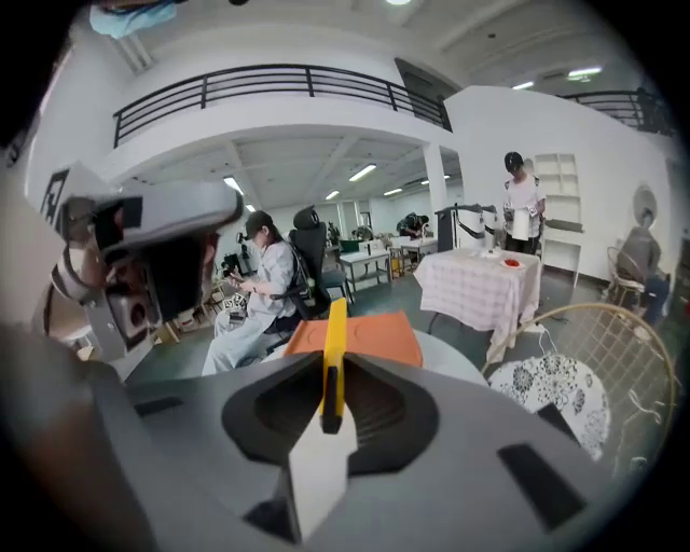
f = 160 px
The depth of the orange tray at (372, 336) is 0.30m.
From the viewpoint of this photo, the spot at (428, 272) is 1.01m away.
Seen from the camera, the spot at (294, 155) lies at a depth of 2.77m.
